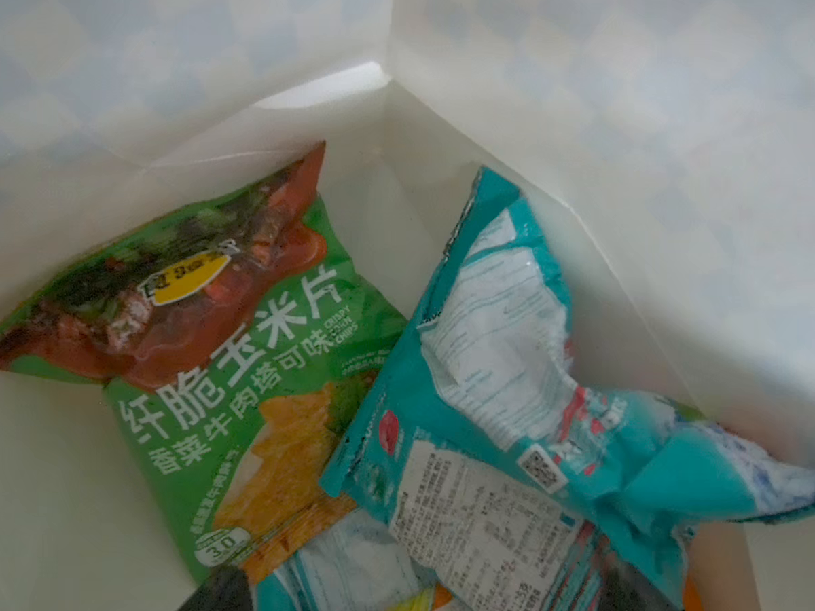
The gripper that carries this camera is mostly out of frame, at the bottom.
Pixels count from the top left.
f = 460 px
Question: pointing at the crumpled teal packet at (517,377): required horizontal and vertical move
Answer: right by 2.7 cm, up by 1.7 cm

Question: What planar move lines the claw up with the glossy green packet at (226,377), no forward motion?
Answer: left by 6.5 cm, up by 0.7 cm

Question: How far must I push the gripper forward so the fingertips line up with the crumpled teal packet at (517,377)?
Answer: 5.1 cm

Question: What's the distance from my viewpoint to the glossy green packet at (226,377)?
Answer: 15.1 cm

